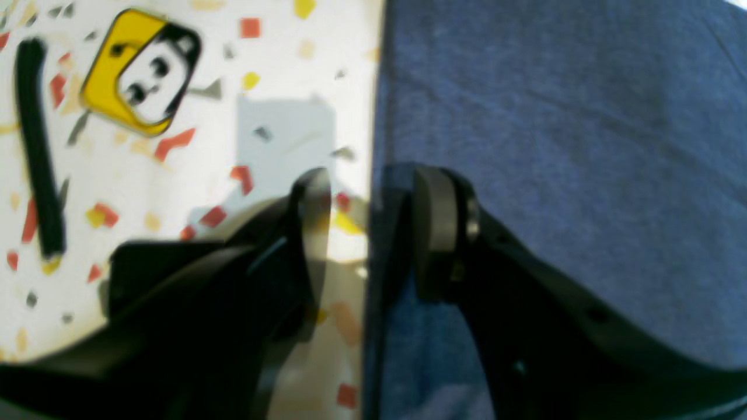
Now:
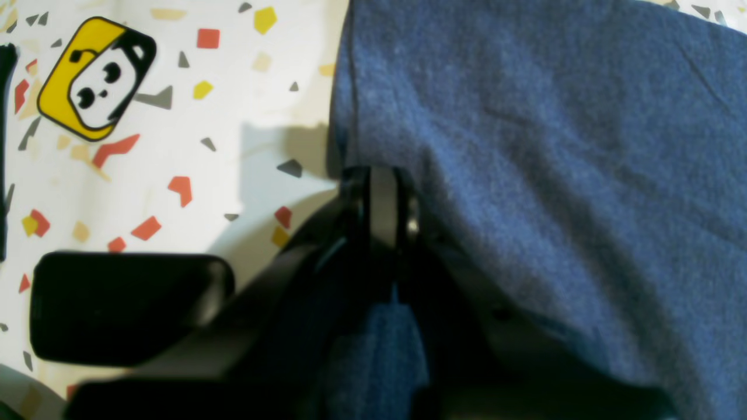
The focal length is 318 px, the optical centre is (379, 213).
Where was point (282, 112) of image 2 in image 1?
[331, 99]
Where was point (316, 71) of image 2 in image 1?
[359, 56]
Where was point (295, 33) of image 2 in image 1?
[335, 18]
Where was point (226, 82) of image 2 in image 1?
[273, 71]
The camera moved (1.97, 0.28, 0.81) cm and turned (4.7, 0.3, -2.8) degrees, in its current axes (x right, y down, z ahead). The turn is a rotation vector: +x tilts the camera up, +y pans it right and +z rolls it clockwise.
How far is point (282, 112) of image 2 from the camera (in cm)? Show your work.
In image 1: (331, 99)
Lens distortion: small
Without the rotation = (331, 99) rotated by (-4.7, -0.3, 2.8) degrees = (335, 125)
Parallax in x = 335 - 282 = 53 px
Pixels from centre = 335 - 379 = -44 px
Depth = (focal length · move right - pixels from centre · move ahead) / parallax = (318 · 1.97 - (-44) · 0.81) / 53 = (626.46 - (-35.64)) / 53 = 662.1 / 53 = 12.5 cm
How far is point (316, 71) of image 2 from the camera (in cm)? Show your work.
In image 1: (359, 56)
Lens distortion: small
Without the rotation = (359, 56) rotated by (-4.7, -0.3, 2.8) degrees = (365, 86)
Parallax in x = 365 - 316 = 49 px
Pixels from centre = 365 - 379 = -14 px
Depth = (focal length · move right - pixels from centre · move ahead) / parallax = (318 · 1.97 - (-14) · 0.81) / 49 = (626.46 - (-11.34)) / 49 = 637.8 / 49 = 13.0 cm
